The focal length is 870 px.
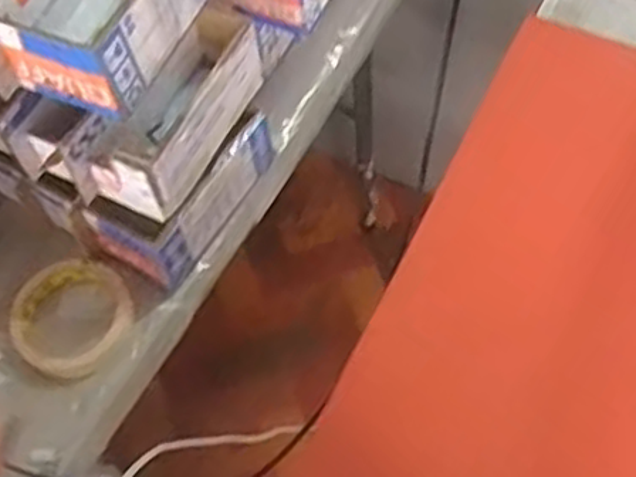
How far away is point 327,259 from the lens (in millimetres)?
1667

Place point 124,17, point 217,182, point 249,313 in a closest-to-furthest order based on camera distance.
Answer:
point 124,17 < point 217,182 < point 249,313

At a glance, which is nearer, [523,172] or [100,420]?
[523,172]

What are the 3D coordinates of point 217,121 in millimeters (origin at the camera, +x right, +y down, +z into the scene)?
(-77, -90, 674)

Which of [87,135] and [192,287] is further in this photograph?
[192,287]

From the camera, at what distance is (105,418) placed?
69.5cm

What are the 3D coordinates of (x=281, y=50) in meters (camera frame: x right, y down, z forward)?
(-0.034, -0.177, 0.821)

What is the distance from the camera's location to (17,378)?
2.319ft

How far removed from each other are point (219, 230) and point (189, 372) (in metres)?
0.724

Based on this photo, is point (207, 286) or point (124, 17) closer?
point (124, 17)

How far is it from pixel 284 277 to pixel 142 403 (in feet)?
1.278

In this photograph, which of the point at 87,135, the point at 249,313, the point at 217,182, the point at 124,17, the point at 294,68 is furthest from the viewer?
the point at 249,313

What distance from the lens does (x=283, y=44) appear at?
0.824m

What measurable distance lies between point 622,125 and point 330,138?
3.807 ft

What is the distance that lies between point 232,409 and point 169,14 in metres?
0.921

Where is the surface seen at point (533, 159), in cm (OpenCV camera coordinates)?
(15.0, -5.5, 60.7)

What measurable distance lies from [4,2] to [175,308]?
0.277 meters

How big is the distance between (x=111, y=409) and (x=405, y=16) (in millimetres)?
801

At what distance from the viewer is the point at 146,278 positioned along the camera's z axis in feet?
2.425

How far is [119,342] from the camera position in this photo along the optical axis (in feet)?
2.318

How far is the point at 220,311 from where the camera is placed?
1528mm

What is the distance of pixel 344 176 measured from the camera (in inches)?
68.81

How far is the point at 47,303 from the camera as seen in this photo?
73.7cm
